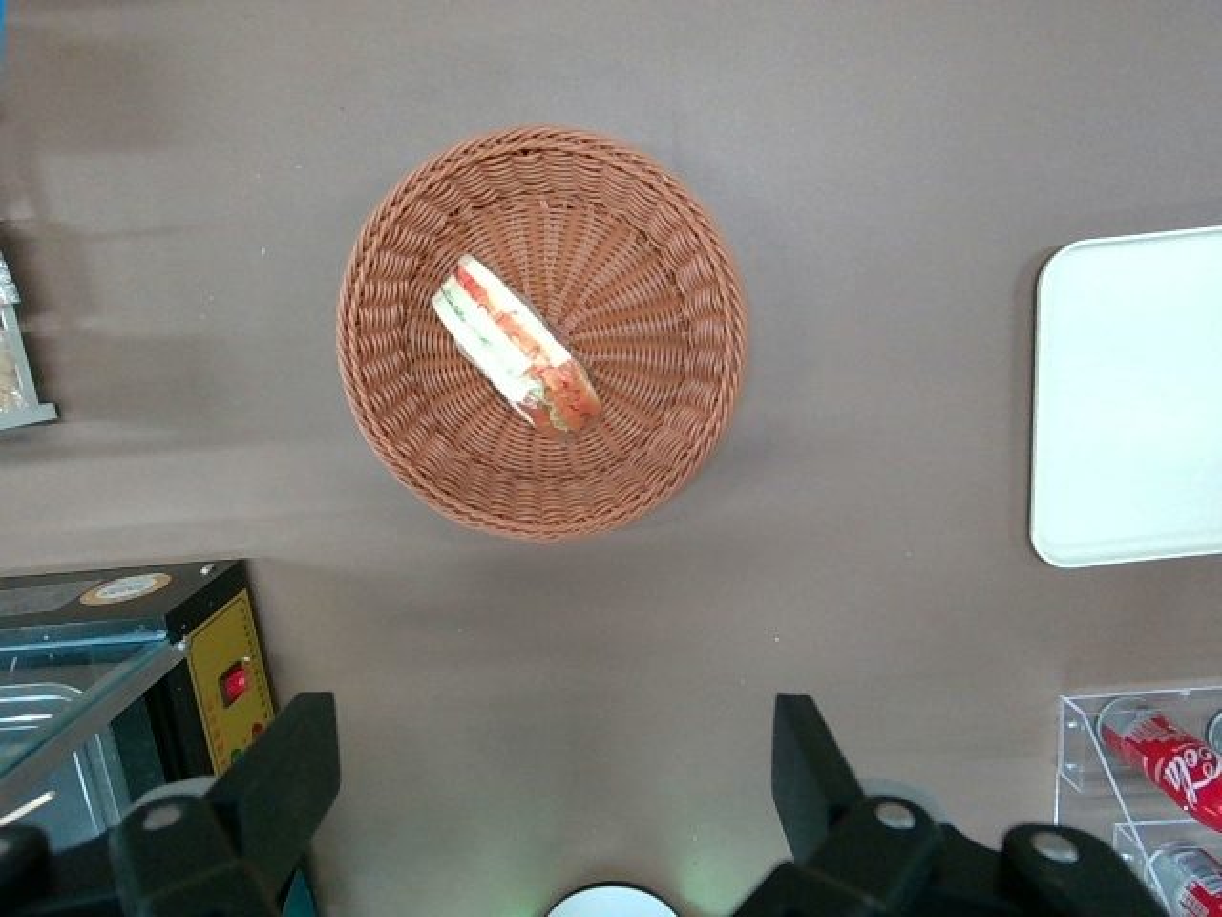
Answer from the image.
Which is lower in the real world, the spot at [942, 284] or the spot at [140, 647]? The one that's lower is the spot at [942, 284].
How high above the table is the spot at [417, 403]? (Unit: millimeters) Relative to the table, the height of the spot at [417, 403] is 18 mm.
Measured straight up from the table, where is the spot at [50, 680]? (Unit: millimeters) Relative to the table, the height of the spot at [50, 680] is 153 mm.
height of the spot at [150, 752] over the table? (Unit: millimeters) The spot at [150, 752] is 140 mm above the table.
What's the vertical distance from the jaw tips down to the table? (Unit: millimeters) To bring its tips level with the table, the hand must descend 448 mm.
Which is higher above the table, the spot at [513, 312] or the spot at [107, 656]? The one that's higher is the spot at [107, 656].
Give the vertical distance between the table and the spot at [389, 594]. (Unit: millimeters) Relative to the table, the height of the spot at [389, 594] is 0 mm.
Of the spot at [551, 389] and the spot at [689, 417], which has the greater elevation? Of the spot at [551, 389] and the spot at [689, 417], the spot at [551, 389] is higher.
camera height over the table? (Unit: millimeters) The camera is 595 mm above the table.
